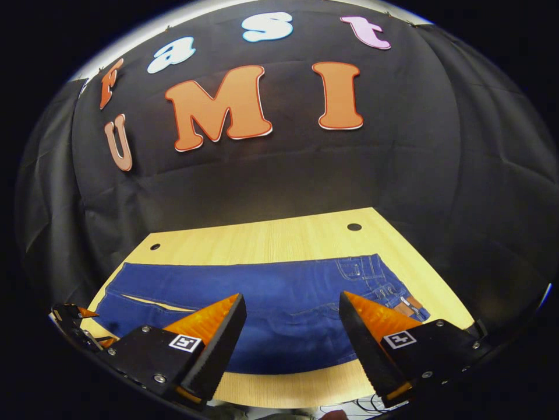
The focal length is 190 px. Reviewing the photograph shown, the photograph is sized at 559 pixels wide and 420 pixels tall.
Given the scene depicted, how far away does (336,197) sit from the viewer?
65.8 centimetres

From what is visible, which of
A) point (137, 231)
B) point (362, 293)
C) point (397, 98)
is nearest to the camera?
point (362, 293)

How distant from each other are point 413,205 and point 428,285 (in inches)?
16.36

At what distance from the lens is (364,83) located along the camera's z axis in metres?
0.436

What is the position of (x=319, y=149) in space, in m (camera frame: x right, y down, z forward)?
(0.129, -0.222, 0.566)

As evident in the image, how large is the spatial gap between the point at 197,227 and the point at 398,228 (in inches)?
33.44

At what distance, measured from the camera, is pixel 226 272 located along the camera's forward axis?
0.452m

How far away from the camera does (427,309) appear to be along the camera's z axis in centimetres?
23.8

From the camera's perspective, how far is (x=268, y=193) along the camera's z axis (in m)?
0.648

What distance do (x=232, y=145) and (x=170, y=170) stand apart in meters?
0.266

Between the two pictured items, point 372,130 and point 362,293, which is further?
point 372,130

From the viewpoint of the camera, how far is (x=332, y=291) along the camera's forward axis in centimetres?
35.0

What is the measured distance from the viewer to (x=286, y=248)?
21.05 inches

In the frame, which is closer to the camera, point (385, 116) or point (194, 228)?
point (385, 116)

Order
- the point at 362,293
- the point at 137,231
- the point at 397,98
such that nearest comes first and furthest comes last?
the point at 362,293 < the point at 397,98 < the point at 137,231

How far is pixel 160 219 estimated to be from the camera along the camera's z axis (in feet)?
2.318

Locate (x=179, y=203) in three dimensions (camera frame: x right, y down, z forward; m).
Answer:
(-0.396, -0.032, 0.665)

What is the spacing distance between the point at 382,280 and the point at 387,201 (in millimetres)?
439

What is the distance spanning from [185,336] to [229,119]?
60.2cm

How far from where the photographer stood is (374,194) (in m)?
0.651

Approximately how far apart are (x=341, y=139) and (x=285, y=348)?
2.113ft

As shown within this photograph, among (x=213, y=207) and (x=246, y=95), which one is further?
(x=213, y=207)

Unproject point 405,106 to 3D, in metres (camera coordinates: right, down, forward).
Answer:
(0.447, -0.430, 0.455)
